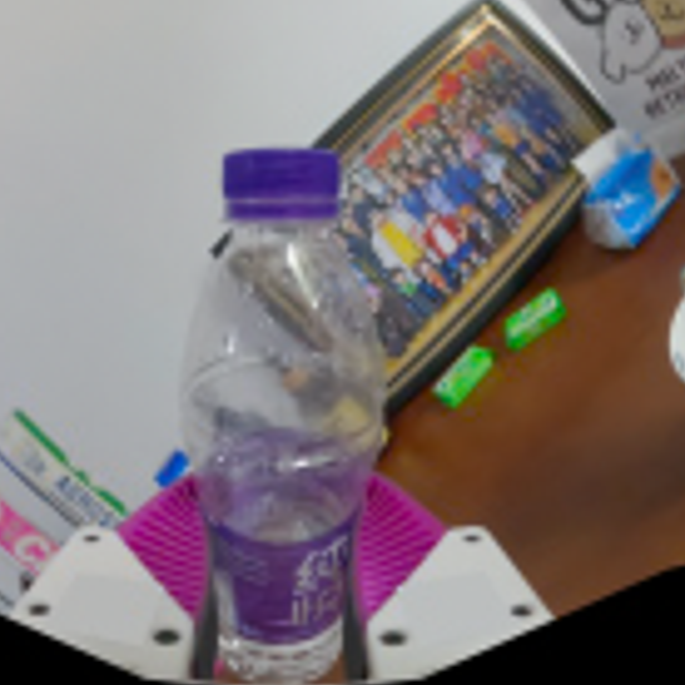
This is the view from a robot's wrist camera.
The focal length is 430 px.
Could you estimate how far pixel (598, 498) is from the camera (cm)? 27.9cm.
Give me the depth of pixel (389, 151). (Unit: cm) 56.1cm.
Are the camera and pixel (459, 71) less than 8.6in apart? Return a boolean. False
